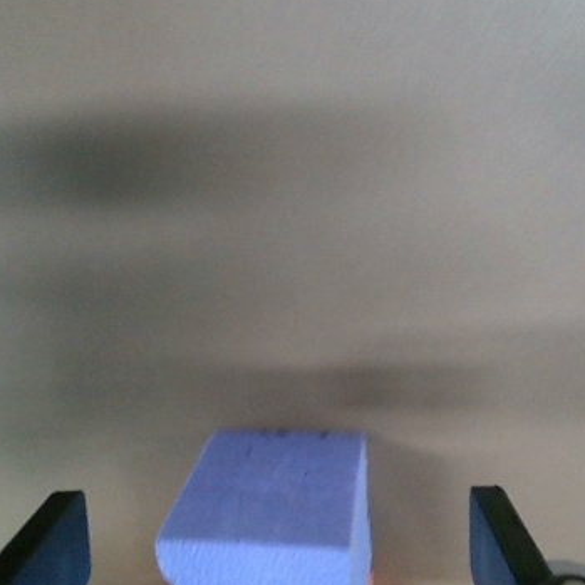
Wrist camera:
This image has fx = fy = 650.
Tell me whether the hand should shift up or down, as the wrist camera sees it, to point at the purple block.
Down
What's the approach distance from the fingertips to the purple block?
About 2.4 cm
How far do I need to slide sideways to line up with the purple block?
Left: 0.5 cm
